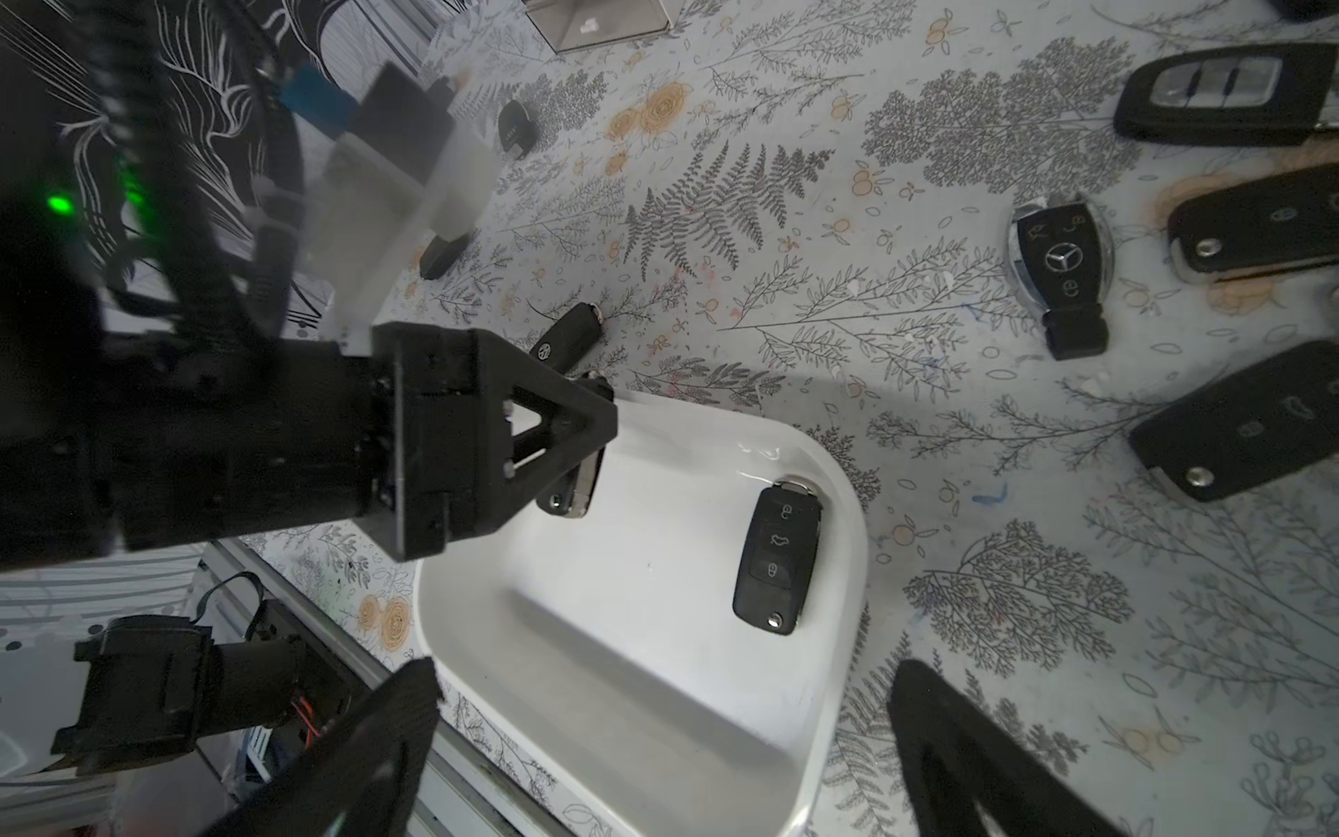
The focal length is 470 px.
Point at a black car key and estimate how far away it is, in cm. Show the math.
Location: (769, 585)
Endpoints: (744, 545), (813, 562)
Size in the image = √((813 - 744)² + (562 - 545)²) = 71 px
True size ≈ 3.4 cm
Distance = focal length × true size / size in the image = 470 × 3.4 / 71 = 22.5 cm
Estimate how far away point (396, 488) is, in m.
0.134
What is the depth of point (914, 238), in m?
0.256
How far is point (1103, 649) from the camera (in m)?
0.178
